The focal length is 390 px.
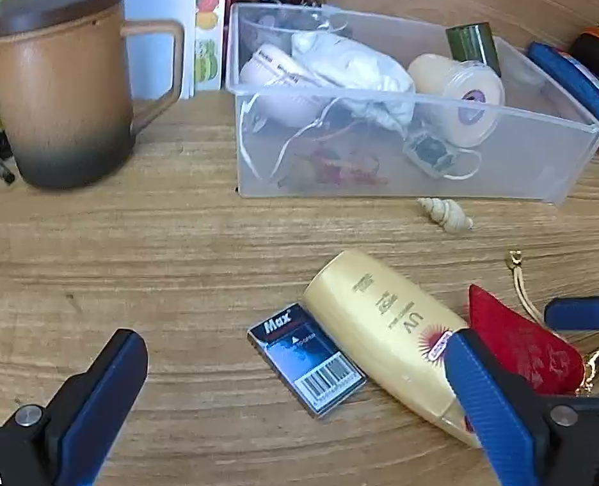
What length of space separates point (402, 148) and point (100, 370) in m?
0.18

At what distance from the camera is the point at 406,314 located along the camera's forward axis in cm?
15.3

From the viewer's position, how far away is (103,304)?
16.7 centimetres

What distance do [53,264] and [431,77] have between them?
0.28m

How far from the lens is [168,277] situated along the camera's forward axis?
0.18 metres

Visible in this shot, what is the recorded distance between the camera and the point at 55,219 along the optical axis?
196mm

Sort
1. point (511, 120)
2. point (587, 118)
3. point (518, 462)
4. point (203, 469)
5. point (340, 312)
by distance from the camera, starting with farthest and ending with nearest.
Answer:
point (587, 118)
point (511, 120)
point (340, 312)
point (203, 469)
point (518, 462)

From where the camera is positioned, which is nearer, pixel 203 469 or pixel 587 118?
pixel 203 469

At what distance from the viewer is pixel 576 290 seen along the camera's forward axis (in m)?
0.21

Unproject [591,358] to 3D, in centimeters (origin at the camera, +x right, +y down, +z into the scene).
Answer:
(15.0, 6.1, 15.6)

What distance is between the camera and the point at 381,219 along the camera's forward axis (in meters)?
0.23

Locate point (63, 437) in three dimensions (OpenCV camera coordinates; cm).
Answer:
(-4.7, 3.9, 6.1)

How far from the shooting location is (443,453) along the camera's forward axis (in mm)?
139

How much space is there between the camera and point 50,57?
0.15m

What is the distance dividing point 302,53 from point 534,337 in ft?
0.83

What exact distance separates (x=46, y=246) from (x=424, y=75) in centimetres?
28.4

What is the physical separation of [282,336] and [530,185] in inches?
8.31

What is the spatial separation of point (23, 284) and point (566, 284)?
0.32 m

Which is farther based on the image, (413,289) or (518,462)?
(413,289)

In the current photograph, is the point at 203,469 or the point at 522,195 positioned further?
the point at 522,195

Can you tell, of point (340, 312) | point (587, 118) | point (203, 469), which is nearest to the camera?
point (203, 469)

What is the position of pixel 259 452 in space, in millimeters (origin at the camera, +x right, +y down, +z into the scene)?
(-15, 80, 134)

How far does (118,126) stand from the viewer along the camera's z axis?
0.21 metres
